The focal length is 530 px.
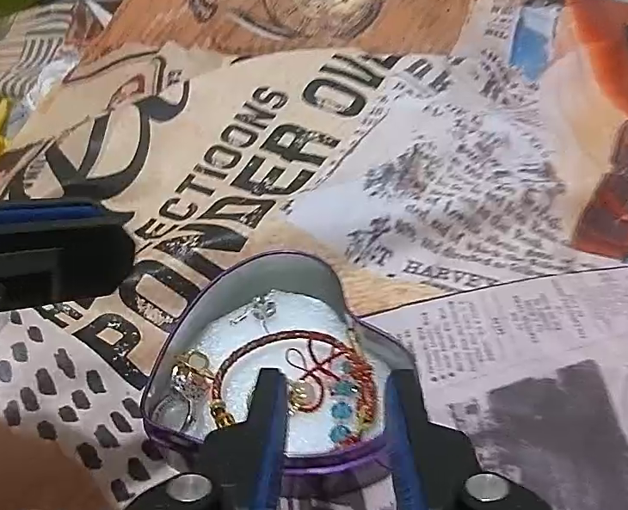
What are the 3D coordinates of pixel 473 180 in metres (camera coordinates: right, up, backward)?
(0.092, 0.043, -0.295)

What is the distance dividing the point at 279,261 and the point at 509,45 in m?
0.483

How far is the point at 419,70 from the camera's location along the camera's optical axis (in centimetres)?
36.0

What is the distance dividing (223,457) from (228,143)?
254 mm

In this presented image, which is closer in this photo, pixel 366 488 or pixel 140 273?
pixel 366 488

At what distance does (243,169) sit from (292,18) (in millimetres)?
280

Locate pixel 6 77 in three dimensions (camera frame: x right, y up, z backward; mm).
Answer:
(-576, 330, -835)

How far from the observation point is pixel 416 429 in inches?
3.62

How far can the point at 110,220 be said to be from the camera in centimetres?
11.7

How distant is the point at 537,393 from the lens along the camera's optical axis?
20.5cm

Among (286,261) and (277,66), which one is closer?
(286,261)

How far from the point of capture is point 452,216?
0.895 feet

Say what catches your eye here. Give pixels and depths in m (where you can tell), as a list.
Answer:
- purple heart-shaped tin (259,273): 0.229 m
- red braided bracelet (259,346)

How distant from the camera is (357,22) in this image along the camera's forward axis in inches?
20.05

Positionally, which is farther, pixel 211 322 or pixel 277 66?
pixel 277 66

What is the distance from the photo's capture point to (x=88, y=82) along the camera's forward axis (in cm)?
51.2

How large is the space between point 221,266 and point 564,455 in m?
0.175

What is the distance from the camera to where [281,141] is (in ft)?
1.032
